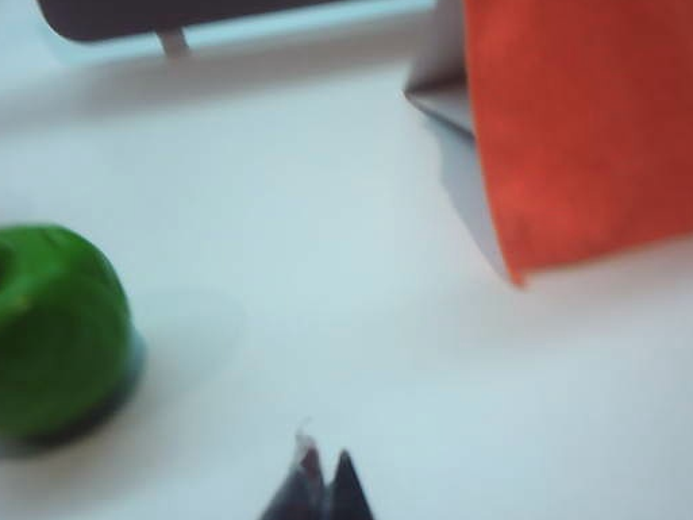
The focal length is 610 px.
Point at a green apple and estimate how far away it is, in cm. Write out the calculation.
Location: (29, 331)
Opposite edges: (37, 224), (37, 435)
Apparent size = 435 - 224 = 211 px
Real size ≈ 8.3 cm
Depth = focal length · real size / apparent size = 610 · 8.3 / 211 = 24.0 cm
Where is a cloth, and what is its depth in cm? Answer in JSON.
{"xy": [630, 83], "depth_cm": 29.3}
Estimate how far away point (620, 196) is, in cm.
31.1
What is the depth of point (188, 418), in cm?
25.7
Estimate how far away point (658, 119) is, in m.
0.30
